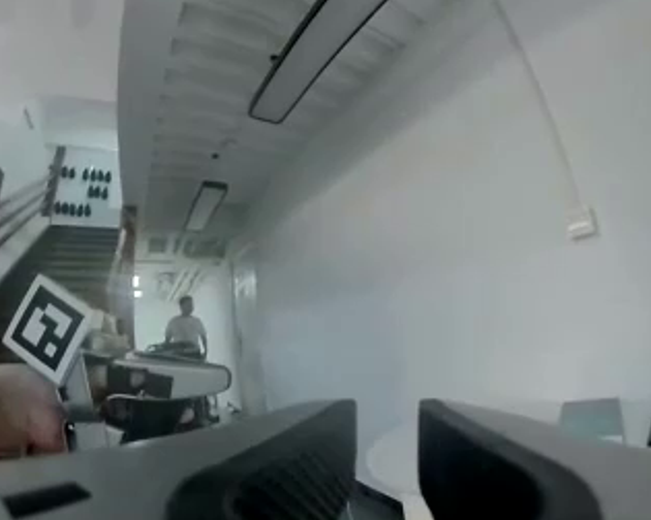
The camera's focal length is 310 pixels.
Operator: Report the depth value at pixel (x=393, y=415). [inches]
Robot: 60.8
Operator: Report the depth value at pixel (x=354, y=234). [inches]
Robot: 74.6
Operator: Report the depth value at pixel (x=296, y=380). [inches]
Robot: 103.3
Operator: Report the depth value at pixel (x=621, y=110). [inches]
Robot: 24.9
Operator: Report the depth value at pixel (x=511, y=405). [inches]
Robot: 38.0
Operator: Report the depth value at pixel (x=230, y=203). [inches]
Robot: 153.6
